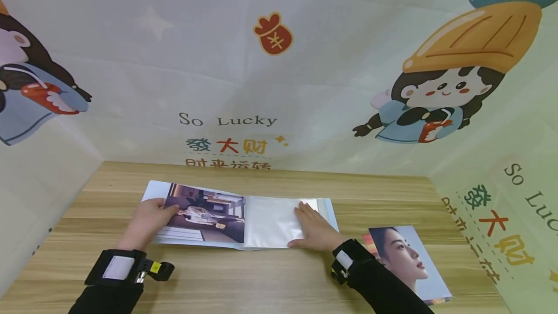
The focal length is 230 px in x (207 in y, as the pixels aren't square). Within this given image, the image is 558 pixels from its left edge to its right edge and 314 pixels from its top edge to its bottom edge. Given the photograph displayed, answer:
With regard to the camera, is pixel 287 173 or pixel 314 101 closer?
pixel 314 101

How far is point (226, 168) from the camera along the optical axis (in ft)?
2.231

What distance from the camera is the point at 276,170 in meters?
0.695

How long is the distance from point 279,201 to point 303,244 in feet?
0.442

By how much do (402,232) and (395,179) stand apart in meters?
0.203

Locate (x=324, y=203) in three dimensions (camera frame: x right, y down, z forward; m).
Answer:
(0.105, 0.144, 0.615)

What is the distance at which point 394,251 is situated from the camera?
55.1cm

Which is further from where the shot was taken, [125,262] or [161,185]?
[161,185]

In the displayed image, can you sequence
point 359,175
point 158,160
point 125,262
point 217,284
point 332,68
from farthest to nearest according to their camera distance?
point 359,175 → point 158,160 → point 217,284 → point 332,68 → point 125,262

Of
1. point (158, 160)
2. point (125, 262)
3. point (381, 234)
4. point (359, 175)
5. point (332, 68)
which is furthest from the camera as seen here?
point (359, 175)

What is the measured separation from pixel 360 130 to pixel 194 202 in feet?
1.399

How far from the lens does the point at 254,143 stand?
58.5cm

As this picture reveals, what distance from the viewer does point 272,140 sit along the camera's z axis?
0.580 m

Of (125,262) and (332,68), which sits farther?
(332,68)

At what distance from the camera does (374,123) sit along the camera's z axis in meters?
0.517

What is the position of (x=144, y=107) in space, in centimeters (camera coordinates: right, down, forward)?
(-29.2, -11.2, 46.7)

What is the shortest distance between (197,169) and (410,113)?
58.6 centimetres

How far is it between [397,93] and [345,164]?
0.942ft

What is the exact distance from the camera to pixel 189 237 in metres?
0.456

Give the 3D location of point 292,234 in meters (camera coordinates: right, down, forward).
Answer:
(0.017, 0.208, 0.539)

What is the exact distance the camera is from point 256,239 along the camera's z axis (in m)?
0.513

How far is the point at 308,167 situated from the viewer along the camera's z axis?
684 mm

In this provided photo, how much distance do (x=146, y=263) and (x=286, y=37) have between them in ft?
1.465
